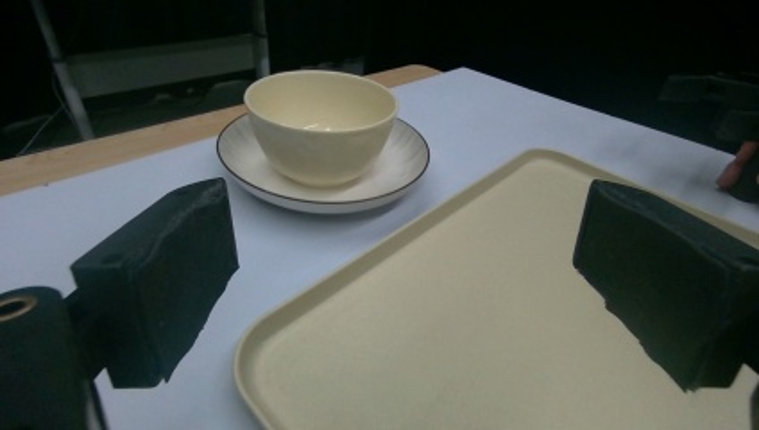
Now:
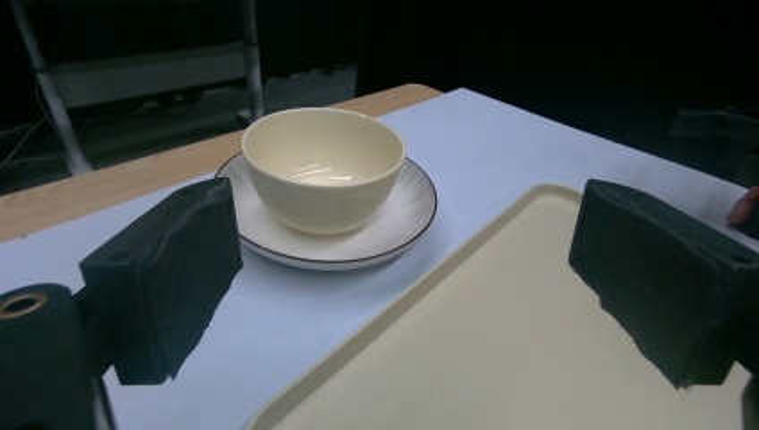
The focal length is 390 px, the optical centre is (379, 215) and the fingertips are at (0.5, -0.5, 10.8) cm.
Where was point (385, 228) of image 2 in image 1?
[379, 183]
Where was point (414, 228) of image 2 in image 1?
[406, 180]
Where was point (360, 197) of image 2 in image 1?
[353, 145]
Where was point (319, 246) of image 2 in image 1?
[317, 195]
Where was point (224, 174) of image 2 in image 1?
[229, 134]
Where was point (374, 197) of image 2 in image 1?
[367, 147]
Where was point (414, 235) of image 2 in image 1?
[405, 184]
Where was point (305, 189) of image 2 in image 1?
[302, 133]
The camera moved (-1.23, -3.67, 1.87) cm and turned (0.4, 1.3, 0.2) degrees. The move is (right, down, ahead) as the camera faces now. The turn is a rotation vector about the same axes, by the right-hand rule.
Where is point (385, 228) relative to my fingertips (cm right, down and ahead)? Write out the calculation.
Match in image 1: (379, 183)
Lens distortion: small
With the camera's turn undone = (379, 183) rotated by (-0.4, -1.3, -0.2) degrees = (370, 186)
Disparity in y = 186 - 228 = -42 px
Pixels from centre = 186 - 215 = -29 px
Depth = (focal length × move down - pixels from centre × move ahead) / disparity = (390 × (-3.67) - (-29) × 1.87) / (-42) = (-1431.3 - (-54.23)) / (-42) = -1377.07 / (-42) = 32.8 cm
Right of the camera = (x - centre x) × depth / focal length = (385 - 379) × 32.8 / 390 = 0.5 cm
Down from the camera = (y - centre y) × depth / focal length = (228 - 215) × 32.8 / 390 = 1.1 cm
From the fingertips = (right, down, depth) - fingertips = (0.5, 1.1, 32.8) - (0.5, -0.5, 10.8) = (0.0, 1.6, 22.0) cm
Between the fingers? no
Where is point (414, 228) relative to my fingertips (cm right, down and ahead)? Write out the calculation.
Match in image 1: (406, 180)
Lens distortion: small
With the camera's turn undone = (406, 180) rotated by (-0.4, -1.3, -0.2) degrees = (397, 183)
Disparity in y = 183 - 228 = -45 px
Pixels from centre = 183 - 215 = -32 px
Depth = (focal length × move down - pixels from centre × move ahead) / disparity = (390 × (-3.67) - (-32) × 1.87) / (-45) = (-1431.3 - (-59.84)) / (-45) = -1371.46 / (-45) = 30.5 cm
Right of the camera = (x - centre x) × depth / focal length = (414 - 379) × 30.5 / 390 = 2.7 cm
Down from the camera = (y - centre y) × depth / focal length = (228 - 215) × 30.5 / 390 = 1.0 cm
From the fingertips = (right, down, depth) - fingertips = (2.7, 1.0, 30.5) - (0.5, -0.5, 10.8) = (2.2, 1.5, 19.7) cm
Between the fingers? no
